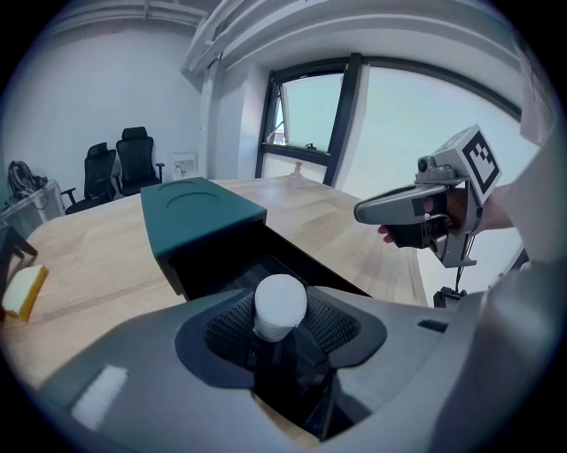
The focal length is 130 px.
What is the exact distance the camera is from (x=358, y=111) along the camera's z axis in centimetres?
75.8

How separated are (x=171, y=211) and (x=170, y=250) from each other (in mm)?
78

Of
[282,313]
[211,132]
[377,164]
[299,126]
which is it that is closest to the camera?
[282,313]

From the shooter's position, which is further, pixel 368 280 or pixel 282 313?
pixel 368 280

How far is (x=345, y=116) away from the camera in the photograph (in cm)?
76.0

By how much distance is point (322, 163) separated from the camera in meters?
1.026

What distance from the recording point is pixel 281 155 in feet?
4.413

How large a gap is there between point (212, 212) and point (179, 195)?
0.095 metres

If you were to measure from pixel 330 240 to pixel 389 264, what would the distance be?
144 mm

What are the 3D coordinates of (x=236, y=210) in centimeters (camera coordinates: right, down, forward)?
(-6.6, -2.1, 18.3)

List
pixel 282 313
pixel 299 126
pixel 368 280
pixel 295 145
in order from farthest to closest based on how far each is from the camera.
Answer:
1. pixel 295 145
2. pixel 299 126
3. pixel 368 280
4. pixel 282 313

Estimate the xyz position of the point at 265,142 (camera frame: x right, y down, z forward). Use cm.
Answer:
(-20.4, -95.6, 141.1)

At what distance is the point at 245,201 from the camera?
21.4 centimetres

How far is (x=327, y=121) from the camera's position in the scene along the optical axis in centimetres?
107.3

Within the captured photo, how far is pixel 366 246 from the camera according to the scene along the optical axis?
0.940 feet

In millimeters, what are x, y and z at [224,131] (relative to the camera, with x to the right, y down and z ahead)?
(-748, -1203, 1436)

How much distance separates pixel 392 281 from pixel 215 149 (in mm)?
2328

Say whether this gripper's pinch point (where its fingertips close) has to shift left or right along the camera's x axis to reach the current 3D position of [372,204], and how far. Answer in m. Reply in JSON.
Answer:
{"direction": "right", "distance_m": 0.092}

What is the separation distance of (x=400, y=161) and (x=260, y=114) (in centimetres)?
143.1

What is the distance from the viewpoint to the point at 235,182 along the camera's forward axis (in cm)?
53.5

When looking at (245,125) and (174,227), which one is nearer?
(174,227)

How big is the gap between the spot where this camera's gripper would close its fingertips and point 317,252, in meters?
0.145

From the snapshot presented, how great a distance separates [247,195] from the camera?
430mm

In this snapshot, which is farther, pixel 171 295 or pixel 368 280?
pixel 368 280

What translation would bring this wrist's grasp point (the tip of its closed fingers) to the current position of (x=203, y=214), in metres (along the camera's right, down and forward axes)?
(-0.112, -0.067, 0.050)

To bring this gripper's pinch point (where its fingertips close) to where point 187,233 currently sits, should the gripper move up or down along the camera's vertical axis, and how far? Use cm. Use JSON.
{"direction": "up", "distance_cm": 4.4}

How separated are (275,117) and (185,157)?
4.821 ft
